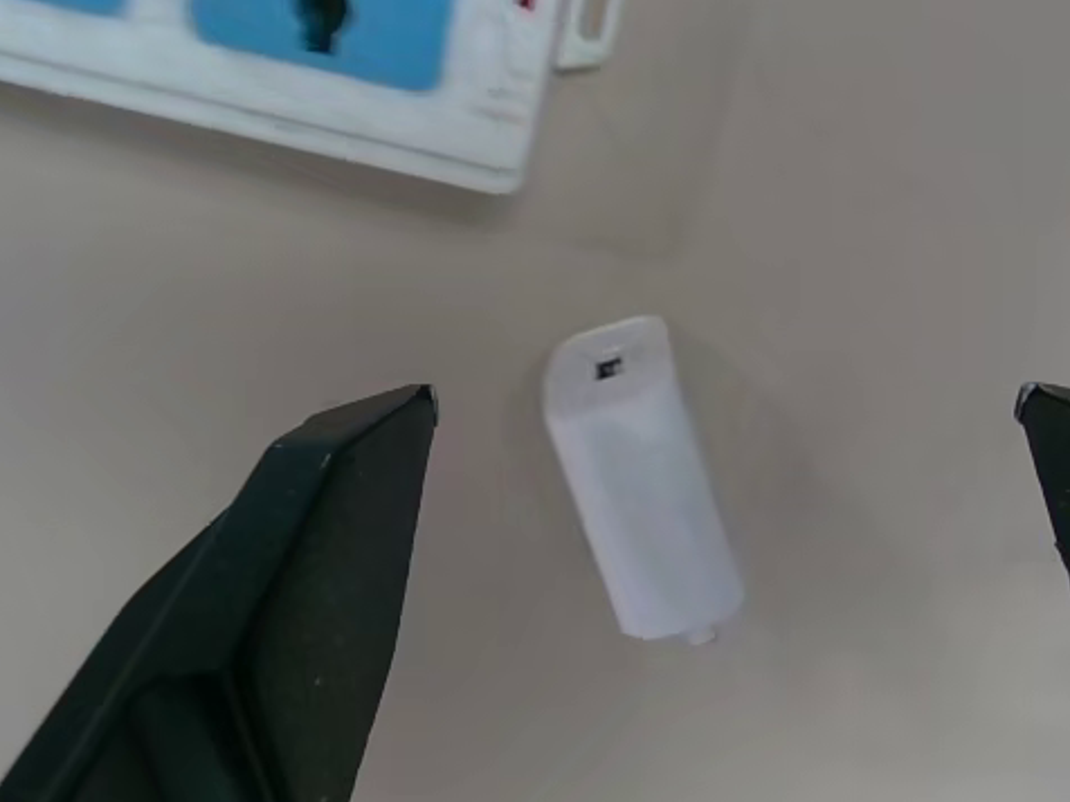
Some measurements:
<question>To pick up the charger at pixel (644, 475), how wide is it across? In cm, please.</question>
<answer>2.5 cm wide.</answer>
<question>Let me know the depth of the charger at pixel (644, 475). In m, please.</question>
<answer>Close to 0.161 m.</answer>
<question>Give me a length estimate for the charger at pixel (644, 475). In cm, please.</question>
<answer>It comes to about 6.2 cm.</answer>
